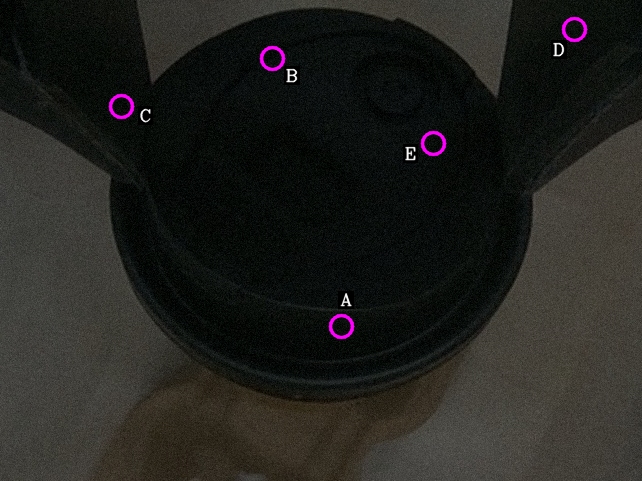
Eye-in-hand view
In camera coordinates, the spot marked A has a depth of 13 cm.
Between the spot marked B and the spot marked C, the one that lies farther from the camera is the spot marked B.
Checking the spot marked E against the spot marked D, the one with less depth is the spot marked D.
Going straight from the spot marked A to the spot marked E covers 4 cm.
